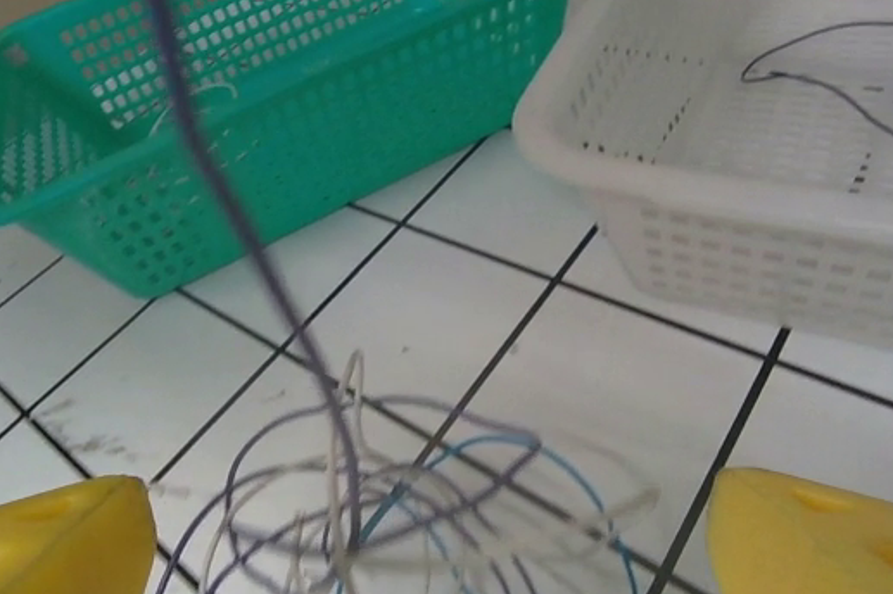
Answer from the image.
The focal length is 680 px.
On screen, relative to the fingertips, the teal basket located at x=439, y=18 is higher.
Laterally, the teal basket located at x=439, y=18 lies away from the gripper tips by 0.9 cm to the right.
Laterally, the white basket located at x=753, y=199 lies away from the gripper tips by 9.7 cm to the right.
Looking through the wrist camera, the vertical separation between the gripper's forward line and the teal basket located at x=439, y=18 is 2.9 cm up.
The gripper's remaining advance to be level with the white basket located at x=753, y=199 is 11.7 cm.
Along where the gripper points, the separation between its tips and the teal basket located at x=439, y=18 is 27.7 cm.
